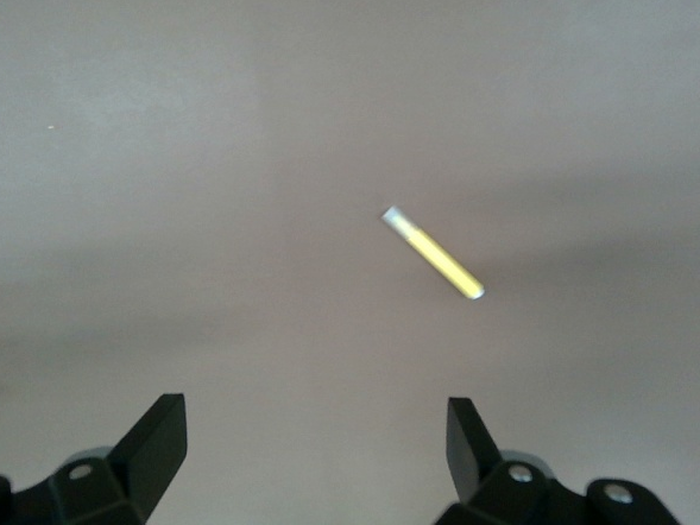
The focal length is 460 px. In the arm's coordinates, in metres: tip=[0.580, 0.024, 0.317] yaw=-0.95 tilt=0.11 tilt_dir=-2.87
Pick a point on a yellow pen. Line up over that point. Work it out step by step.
Yellow pen: pixel (428, 248)
Where the gripper would land: (348, 232)
Gap right in the picture ≈ 0.082 m
Gap up in the picture ≈ -0.016 m
Picture right, in the arm's axes = (cos(yaw), sin(yaw)) = (cos(-0.95), sin(-0.95)) = (0.582, -0.813)
Picture up, in the arm's axes = (-sin(yaw), cos(yaw)) = (0.813, 0.582)
Move = gap right · picture right + gap up · picture up = 0.082 · (0.582, -0.813) + (-0.016) · (0.813, 0.582) = (0.035, -0.076) m
Target = tip + move = (0.580, 0.024) + (0.035, -0.076) = (0.615, -0.052) m
Distance to move = √(0.035² + (-0.076)²) = 0.084 m
Already lined up (within 0.02 m)? 0.084 ≥ 0.02, so no
